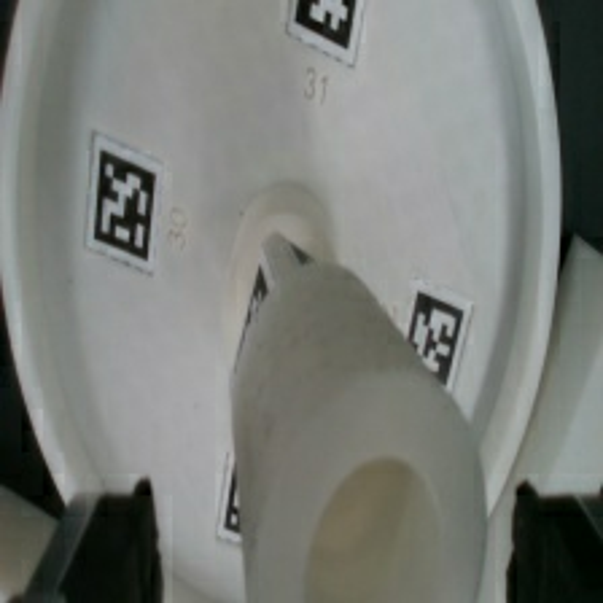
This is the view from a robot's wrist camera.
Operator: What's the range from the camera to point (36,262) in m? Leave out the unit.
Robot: 0.16
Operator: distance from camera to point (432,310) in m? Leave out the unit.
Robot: 0.17
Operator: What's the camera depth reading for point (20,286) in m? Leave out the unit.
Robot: 0.15
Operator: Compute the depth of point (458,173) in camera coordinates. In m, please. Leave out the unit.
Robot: 0.16
